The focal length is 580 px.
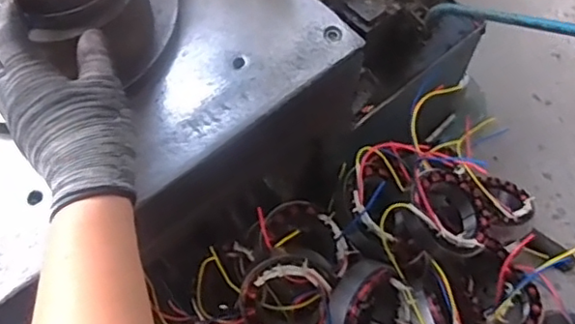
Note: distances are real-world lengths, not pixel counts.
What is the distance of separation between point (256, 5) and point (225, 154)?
0.885 ft

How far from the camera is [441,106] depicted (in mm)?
1063

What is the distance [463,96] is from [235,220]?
0.484 metres

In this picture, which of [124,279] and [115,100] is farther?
[115,100]

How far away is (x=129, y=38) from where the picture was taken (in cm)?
53.4

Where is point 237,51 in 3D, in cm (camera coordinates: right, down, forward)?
(-5.1, -11.1, 57.3)

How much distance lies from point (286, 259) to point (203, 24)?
0.279 meters

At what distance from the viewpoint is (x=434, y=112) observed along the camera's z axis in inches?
41.55

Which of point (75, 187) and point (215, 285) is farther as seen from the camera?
point (215, 285)

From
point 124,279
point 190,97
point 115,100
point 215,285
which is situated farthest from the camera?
point 215,285

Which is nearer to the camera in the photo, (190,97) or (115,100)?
(115,100)

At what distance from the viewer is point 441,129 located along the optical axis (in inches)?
41.04

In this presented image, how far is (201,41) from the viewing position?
1.895 feet

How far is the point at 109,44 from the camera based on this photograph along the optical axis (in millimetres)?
524

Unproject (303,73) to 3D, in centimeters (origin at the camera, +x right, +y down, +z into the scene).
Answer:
(1.6, -8.9, 56.9)

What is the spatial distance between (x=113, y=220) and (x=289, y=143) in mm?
467

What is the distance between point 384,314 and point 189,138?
0.348 metres

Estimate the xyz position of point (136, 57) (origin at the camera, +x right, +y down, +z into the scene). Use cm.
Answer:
(-14.3, -10.0, 53.9)

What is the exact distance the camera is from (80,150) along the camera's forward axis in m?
0.394

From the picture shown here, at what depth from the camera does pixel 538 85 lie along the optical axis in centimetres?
110.3

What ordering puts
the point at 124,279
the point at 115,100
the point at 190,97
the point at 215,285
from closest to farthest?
the point at 124,279 < the point at 115,100 < the point at 190,97 < the point at 215,285

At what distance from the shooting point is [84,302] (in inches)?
13.66

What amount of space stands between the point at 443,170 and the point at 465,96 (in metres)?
0.330
